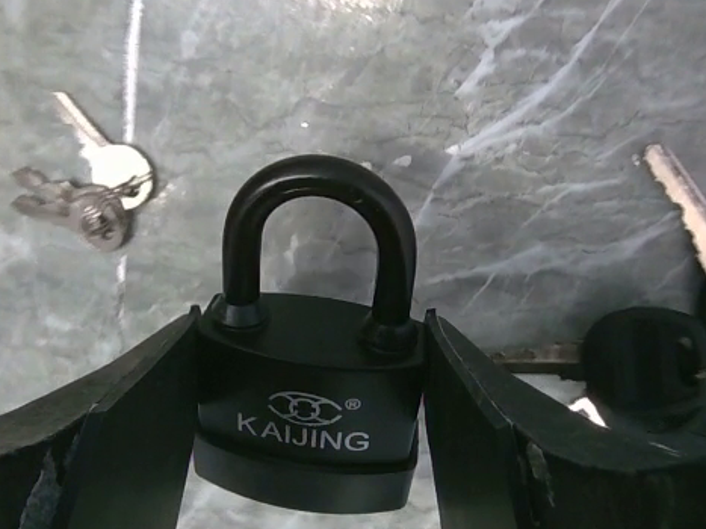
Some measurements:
**Can I get the width of the padlock at (310, 380) (centimeters)? Number only.**
4.9

**The padlock at (310, 380) is how far from the camera (centimeters)? Number only.**
12.2

**Need to know how long the padlock at (310, 380) is before moving on. Answer in centimeters. Number only.**
8.0

